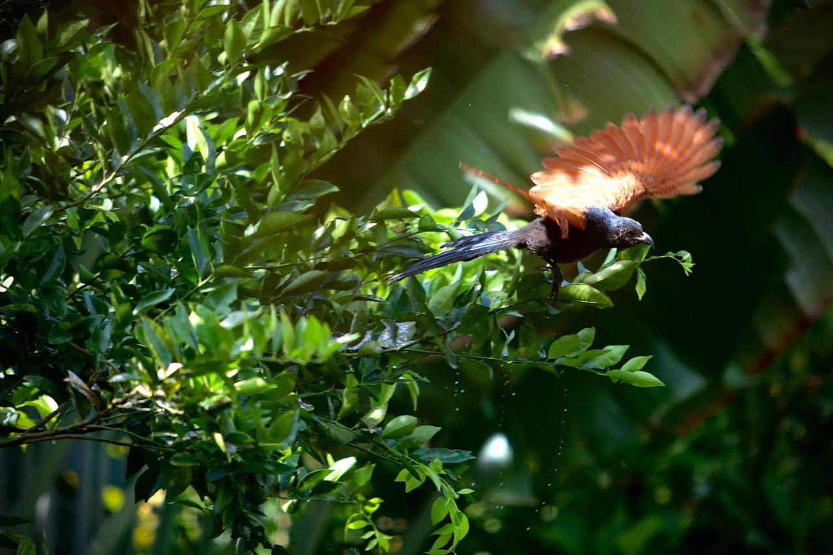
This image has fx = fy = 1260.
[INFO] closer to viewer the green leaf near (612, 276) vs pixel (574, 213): the green leaf near (612, 276)
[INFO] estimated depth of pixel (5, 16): 1.32 metres
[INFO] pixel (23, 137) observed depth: 1.26 metres
